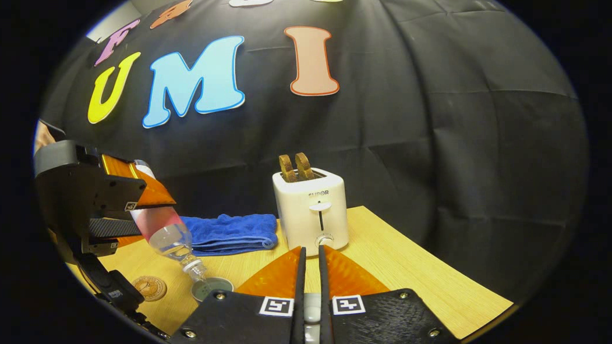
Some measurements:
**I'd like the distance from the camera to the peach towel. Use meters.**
Not visible

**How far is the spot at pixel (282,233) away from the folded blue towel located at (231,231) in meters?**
About 0.126 meters

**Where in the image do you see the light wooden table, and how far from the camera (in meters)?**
(402,273), 0.227 meters

